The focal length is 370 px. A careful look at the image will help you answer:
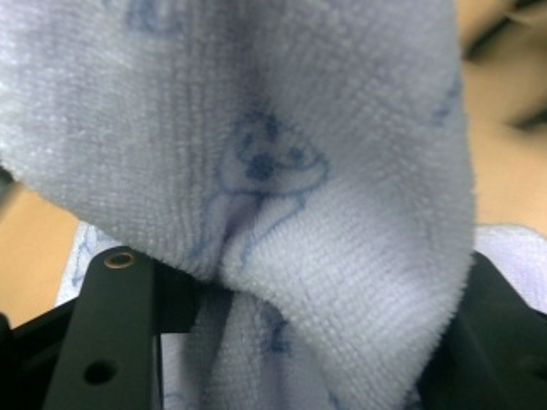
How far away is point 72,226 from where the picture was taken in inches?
13.26

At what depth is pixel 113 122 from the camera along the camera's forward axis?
6.1 centimetres

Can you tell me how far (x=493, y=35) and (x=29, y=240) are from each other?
1.441 feet

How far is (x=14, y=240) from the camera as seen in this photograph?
34.4cm

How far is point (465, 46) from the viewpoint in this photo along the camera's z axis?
0.313 meters

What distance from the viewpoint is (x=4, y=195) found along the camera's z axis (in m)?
1.185

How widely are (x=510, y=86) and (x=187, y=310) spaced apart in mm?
331

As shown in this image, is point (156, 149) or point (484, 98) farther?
point (484, 98)

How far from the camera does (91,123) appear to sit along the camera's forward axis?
6.1 centimetres

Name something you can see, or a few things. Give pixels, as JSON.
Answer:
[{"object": "towel", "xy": [265, 171]}]

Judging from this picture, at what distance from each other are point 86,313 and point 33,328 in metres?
0.012

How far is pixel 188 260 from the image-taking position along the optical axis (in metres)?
0.077

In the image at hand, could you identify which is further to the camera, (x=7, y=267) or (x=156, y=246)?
(x=7, y=267)

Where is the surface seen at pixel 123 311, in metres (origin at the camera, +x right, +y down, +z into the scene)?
(-0.026, 0.018, 0.062)

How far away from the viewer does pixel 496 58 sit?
323 mm

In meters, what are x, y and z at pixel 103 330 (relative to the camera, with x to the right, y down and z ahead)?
(-0.027, 0.020, 0.057)

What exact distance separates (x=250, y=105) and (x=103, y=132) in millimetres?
26
